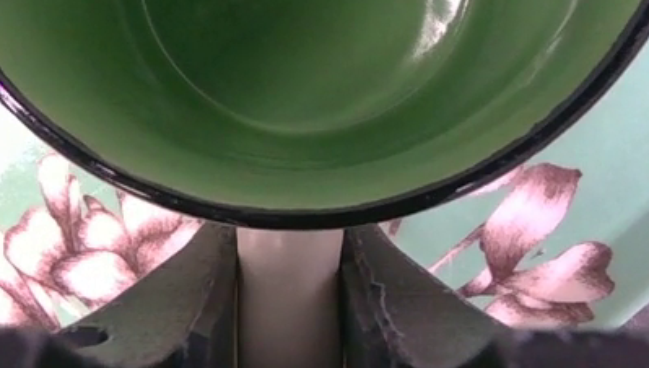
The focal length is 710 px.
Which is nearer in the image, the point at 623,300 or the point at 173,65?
the point at 173,65

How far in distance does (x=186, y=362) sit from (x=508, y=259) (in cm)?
15.2

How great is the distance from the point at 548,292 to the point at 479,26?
91 millimetres

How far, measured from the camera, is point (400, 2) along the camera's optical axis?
152 millimetres

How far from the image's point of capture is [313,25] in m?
0.15

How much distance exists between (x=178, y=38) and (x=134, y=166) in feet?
0.24

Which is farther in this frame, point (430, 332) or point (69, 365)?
point (430, 332)

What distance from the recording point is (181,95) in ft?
0.48

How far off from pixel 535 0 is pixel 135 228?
0.13 metres

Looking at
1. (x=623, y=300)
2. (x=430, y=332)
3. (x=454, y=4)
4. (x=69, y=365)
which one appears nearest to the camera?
(x=69, y=365)

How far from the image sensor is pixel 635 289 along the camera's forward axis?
0.621 feet

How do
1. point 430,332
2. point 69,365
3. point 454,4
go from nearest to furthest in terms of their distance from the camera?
1. point 69,365
2. point 430,332
3. point 454,4

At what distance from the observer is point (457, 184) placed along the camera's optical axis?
83 mm

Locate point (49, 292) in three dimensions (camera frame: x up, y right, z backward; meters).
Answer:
(-0.031, -0.078, -0.200)

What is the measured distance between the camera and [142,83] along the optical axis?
134mm

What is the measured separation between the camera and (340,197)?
0.09m

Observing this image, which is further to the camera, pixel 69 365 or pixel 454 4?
pixel 454 4

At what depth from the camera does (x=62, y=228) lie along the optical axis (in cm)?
19.8

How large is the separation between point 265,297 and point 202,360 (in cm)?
4.2

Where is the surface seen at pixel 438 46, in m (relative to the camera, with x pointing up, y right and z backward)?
(0.030, 0.024, -0.150)

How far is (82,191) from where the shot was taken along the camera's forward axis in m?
0.20

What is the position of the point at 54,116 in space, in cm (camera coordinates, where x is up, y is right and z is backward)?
(0.8, -3.3, -8.5)

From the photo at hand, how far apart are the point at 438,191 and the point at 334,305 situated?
31mm
